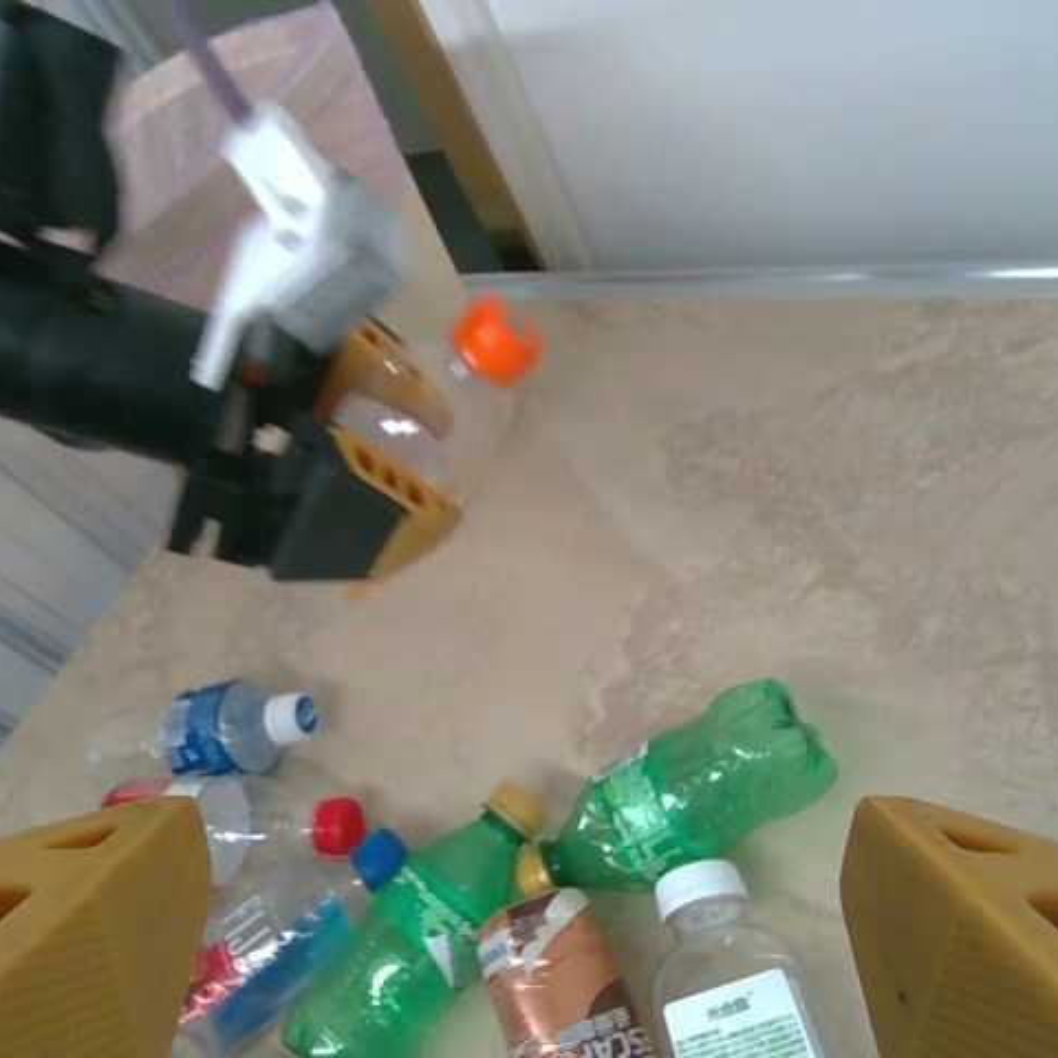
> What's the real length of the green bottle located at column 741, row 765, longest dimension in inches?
My estimate is 6.2 inches.
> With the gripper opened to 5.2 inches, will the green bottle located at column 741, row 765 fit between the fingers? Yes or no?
Yes.
